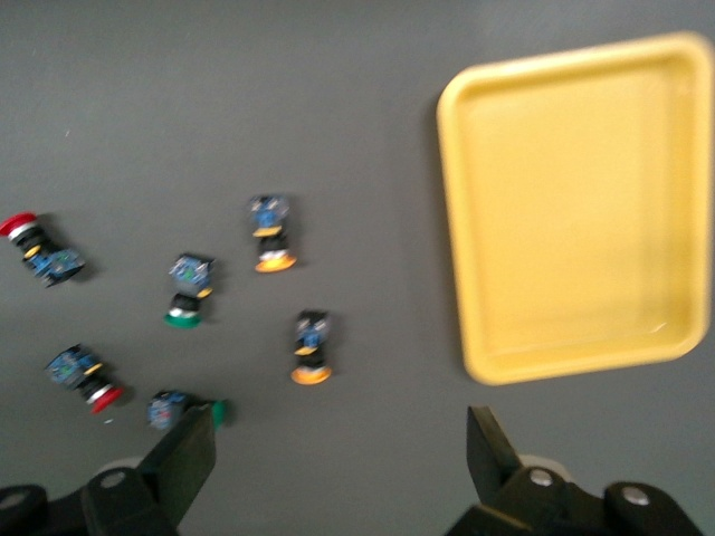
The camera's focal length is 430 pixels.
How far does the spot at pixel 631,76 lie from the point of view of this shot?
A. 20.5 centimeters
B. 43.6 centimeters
B
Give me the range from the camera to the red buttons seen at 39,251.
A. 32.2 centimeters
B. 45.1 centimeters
B
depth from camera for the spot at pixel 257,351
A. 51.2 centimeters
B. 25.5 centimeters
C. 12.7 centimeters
A
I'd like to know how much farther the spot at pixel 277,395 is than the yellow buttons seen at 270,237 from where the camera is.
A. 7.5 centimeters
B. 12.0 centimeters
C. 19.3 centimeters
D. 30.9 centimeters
A
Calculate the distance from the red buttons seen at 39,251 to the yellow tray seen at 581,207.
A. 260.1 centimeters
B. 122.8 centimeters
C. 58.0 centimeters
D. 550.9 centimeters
C
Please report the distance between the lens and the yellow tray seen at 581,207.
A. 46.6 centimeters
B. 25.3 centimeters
A
